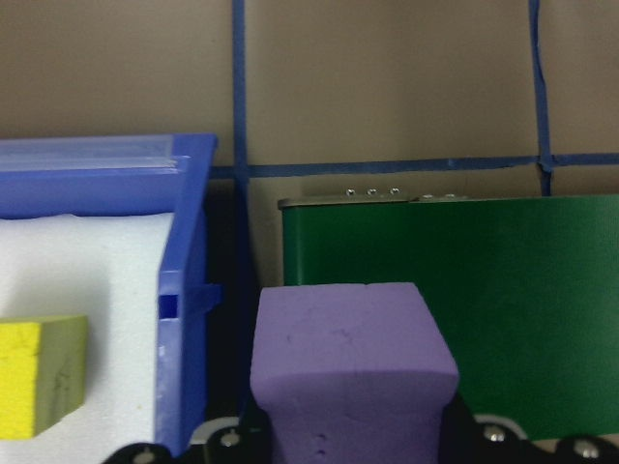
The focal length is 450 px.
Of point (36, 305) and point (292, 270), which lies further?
point (36, 305)

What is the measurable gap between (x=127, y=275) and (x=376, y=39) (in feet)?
0.85

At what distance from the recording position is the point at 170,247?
0.23 meters

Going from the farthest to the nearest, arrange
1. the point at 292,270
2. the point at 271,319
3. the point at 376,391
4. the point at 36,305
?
the point at 36,305, the point at 292,270, the point at 271,319, the point at 376,391

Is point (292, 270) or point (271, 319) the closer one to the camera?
point (271, 319)

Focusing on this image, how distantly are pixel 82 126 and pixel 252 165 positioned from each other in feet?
0.44

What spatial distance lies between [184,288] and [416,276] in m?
0.13

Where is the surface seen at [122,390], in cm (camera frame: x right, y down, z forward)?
(-12.7, 10.5, 29.7)

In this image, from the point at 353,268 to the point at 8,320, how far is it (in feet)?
0.66

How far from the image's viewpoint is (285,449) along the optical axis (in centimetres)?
12.7

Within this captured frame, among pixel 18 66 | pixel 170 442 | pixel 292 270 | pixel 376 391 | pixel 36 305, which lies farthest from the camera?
pixel 18 66

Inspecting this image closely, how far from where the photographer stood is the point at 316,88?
0.35 m

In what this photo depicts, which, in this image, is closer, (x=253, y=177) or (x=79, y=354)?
(x=79, y=354)

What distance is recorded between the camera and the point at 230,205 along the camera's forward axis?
0.34 meters

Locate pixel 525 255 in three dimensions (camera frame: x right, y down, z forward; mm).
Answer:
(130, 14, 273)

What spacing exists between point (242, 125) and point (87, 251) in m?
0.14

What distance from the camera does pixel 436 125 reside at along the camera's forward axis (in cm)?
35.3

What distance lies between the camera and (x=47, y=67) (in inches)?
13.54

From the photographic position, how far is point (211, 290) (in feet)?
0.95

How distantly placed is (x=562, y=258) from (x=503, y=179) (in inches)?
3.79

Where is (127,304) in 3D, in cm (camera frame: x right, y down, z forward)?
(-12.6, 4.9, 30.3)

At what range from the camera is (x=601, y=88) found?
0.36 metres

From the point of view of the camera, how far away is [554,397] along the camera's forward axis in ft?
0.88
